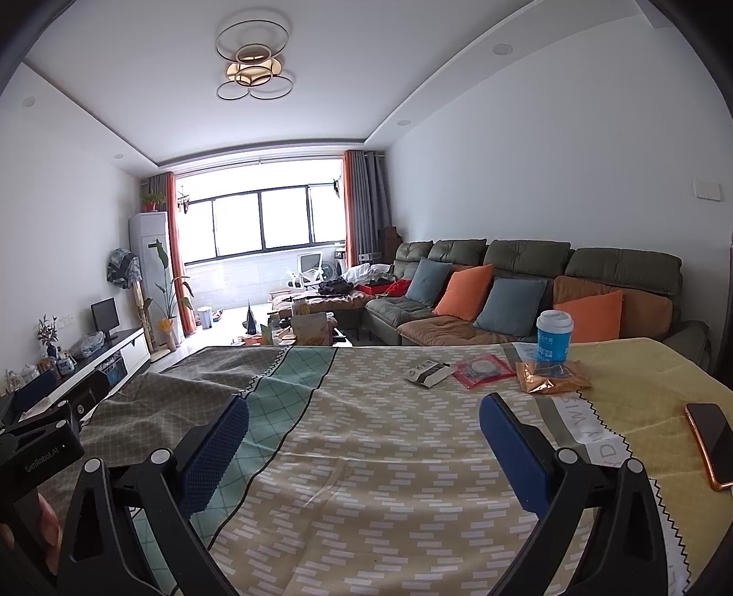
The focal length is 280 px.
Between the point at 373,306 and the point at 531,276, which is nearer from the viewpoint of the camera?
the point at 531,276

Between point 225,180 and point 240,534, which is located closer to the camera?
point 240,534

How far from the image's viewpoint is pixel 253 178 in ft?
13.712

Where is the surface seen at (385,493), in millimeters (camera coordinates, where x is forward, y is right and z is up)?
(177, 15, -148)

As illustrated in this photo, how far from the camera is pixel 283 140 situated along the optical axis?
123.80 inches

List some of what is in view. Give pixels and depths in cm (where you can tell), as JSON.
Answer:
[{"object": "crumpled orange-gold wrapper", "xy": [549, 377], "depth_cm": 29.2}, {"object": "red packet", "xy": [484, 370], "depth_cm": 35.8}, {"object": "phone", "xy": [712, 443]}, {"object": "blue paper cup", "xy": [554, 337], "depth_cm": 33.1}, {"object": "cloth-covered table", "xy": [367, 459], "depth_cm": 21.8}, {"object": "green sofa", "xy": [527, 259], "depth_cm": 154.3}]

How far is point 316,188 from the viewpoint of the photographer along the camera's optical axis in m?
4.993

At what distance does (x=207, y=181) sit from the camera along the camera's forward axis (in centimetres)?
373.0

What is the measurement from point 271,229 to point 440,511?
521.0cm

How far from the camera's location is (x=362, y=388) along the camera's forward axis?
0.349 m

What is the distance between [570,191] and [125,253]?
13.208 feet

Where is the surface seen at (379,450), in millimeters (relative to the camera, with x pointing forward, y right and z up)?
(233, 12, -139)

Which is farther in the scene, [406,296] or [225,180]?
[225,180]

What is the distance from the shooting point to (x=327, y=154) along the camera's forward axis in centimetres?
370.4

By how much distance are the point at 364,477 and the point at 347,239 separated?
3862 mm

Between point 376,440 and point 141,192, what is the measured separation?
170.26 inches

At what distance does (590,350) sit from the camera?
1.158 feet

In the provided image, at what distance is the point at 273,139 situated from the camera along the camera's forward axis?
3.022 m
